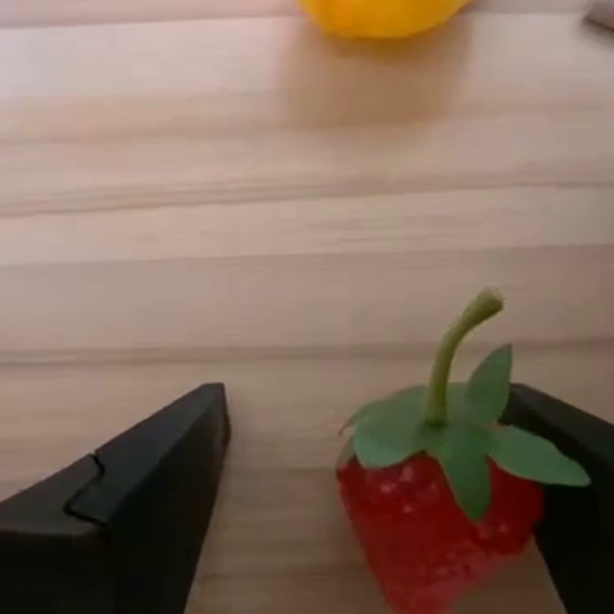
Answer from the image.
Please say distance from gripper finger tip until the red toy strawberry. Use a full sentence.

The straight-line distance between the gripper tips and the red toy strawberry is 0.036 meters.

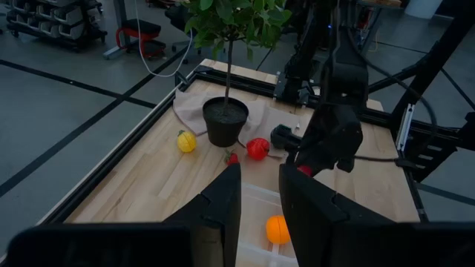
Please say distance from gripper finger tip until the potted plant. Use a full sentence.

The straight-line distance between the gripper tips and the potted plant is 0.347 meters.

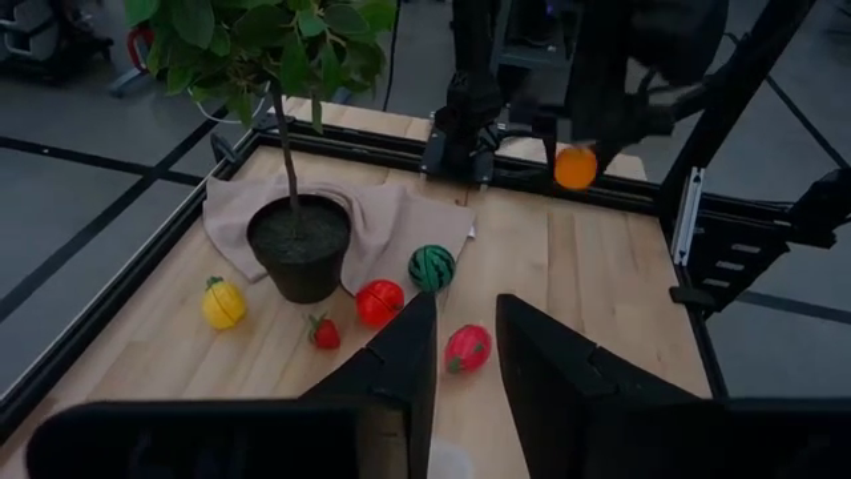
Please say distance from gripper finger tip until the small strawberry at column 323, row 330. Use a full sentence.

The straight-line distance between the gripper tips and the small strawberry at column 323, row 330 is 0.420 meters.

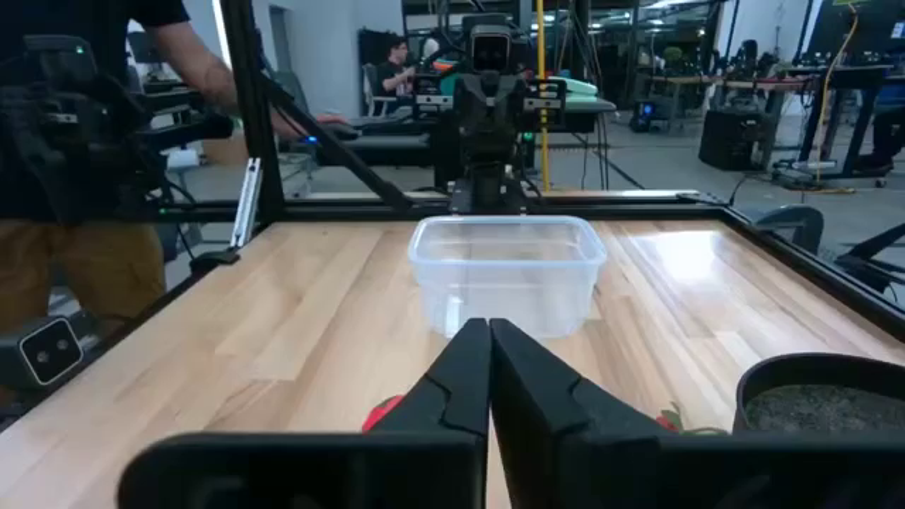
Please say distance from gripper finger tip until the plant pot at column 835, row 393. Use a full sentence.

The straight-line distance between the gripper tips and the plant pot is 0.209 meters.

